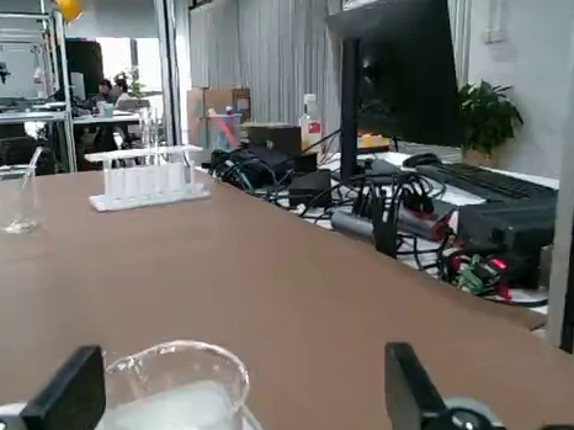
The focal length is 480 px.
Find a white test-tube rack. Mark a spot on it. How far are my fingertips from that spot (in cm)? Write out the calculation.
Where the fingertips would meet: pixel (248, 345), depth ≈ 15.6 cm
White test-tube rack: pixel (163, 181), depth ≈ 93.6 cm
Ahead = object depth - fingertip depth = 93.6 - 15.6 = 78.0 cm
Right of the fingertips ≈ -21.1 cm
Down from the fingertips ≈ -4.8 cm
Total distance = sqrt(ahead^2 + right^2 + down^2) = sqrt(78.0^2 + (-21.1)^2 + (-4.8)^2) = 80.9 cm
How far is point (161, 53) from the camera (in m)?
1.318
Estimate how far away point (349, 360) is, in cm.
38.2
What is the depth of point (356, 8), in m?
1.164
